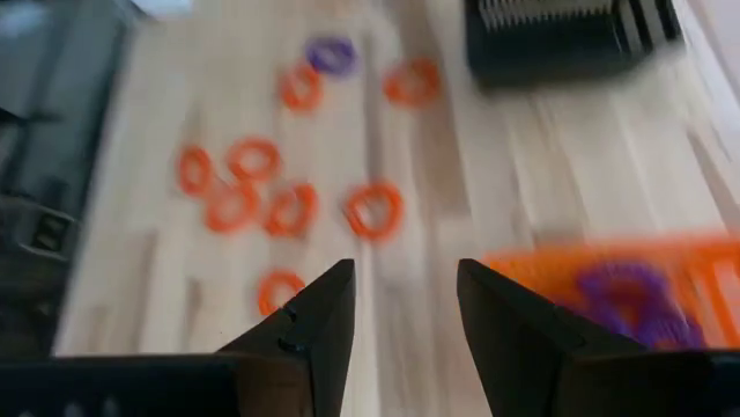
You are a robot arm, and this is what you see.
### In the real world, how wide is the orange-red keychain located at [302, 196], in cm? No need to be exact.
around 5 cm

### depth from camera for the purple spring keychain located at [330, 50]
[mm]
around 420 mm

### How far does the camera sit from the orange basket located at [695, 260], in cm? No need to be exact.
around 24 cm

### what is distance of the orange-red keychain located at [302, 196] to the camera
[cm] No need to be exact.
around 36 cm

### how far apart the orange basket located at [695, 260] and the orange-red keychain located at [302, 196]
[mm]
around 305 mm

